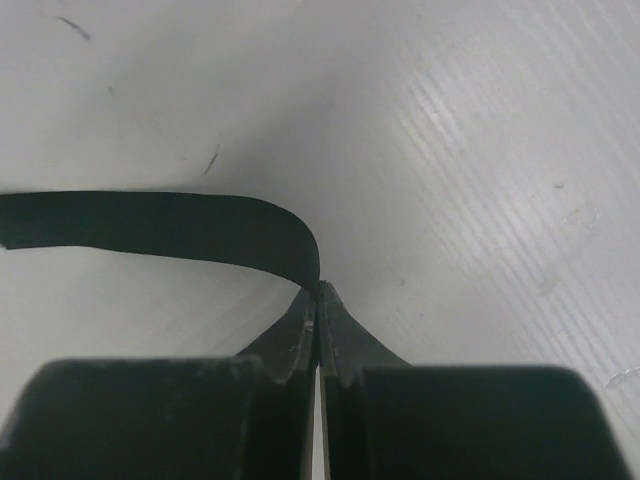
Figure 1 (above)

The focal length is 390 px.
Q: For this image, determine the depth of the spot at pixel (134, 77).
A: 147 mm
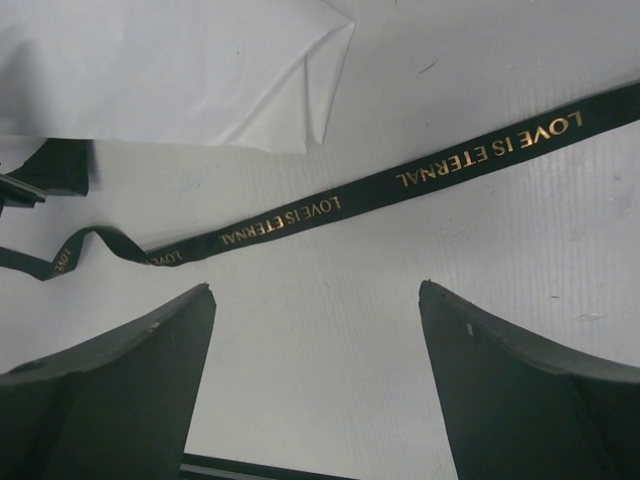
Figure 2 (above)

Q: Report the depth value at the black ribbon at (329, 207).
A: 302 mm
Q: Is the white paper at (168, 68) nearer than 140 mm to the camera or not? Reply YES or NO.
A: NO
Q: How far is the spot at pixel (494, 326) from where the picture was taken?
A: 98 mm
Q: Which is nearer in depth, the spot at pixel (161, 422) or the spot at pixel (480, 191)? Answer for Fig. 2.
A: the spot at pixel (161, 422)
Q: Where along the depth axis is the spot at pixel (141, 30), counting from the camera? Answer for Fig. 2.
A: 313 mm
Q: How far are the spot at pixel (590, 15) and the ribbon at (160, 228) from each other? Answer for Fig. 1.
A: 174 mm
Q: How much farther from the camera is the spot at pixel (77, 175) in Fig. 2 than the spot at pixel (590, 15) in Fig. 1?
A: 239 mm
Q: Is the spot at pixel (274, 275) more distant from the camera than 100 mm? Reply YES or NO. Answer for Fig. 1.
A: YES
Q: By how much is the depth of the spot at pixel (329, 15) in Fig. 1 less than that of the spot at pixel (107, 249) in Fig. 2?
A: 271 mm
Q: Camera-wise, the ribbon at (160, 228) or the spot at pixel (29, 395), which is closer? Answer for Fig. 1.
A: the spot at pixel (29, 395)
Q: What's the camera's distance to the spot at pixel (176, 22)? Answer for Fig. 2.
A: 305 mm
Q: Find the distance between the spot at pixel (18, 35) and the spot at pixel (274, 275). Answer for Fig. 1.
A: 133 mm
